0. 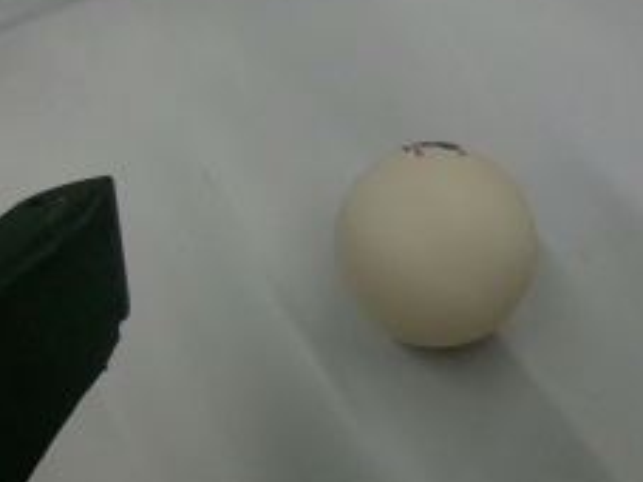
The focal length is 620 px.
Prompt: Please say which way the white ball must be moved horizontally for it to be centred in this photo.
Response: left

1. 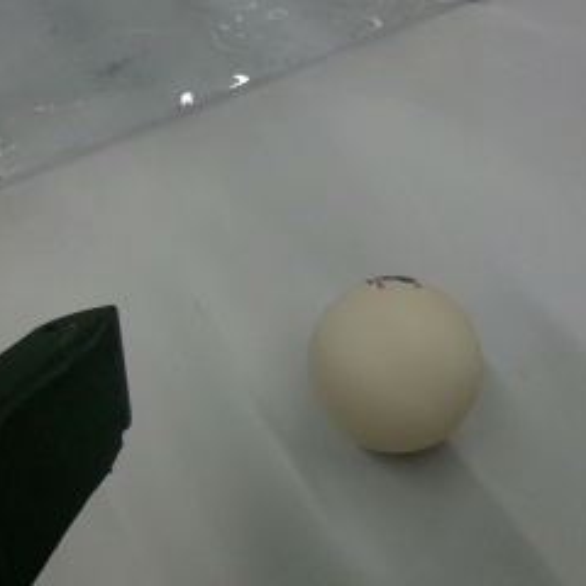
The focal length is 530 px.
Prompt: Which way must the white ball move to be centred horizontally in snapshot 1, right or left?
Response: left

